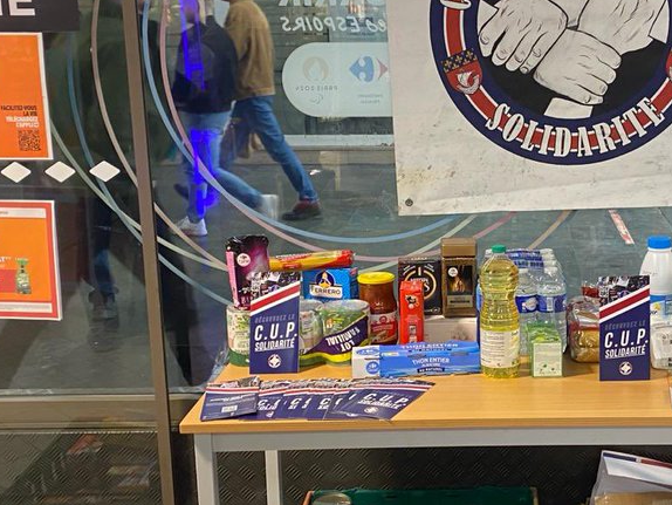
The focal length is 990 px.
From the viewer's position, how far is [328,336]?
95.4 inches

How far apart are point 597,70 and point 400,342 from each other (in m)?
0.93

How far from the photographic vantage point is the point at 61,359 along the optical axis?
10.3 ft

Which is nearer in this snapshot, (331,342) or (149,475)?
(331,342)

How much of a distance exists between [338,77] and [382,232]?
1.52ft

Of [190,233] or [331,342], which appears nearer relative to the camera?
[331,342]

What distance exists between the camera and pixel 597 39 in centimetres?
265

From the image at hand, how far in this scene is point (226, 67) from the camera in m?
2.86

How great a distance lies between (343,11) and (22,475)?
67.5 inches

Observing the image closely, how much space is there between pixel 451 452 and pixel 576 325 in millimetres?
782

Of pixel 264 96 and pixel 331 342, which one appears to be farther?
pixel 264 96

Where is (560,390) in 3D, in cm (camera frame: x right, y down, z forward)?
(50, 31, 218)

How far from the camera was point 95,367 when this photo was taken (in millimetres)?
3132

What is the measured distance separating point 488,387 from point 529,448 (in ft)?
2.60

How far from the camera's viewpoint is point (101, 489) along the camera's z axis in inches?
125

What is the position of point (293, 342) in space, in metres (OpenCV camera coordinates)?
(-0.10, 0.21, 2.36)

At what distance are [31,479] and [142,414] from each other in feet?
1.35

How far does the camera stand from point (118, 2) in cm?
282

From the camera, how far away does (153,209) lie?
2.94 meters

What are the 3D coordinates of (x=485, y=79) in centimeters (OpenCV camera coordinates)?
(41, -48, 271)

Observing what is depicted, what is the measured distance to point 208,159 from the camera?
293 cm
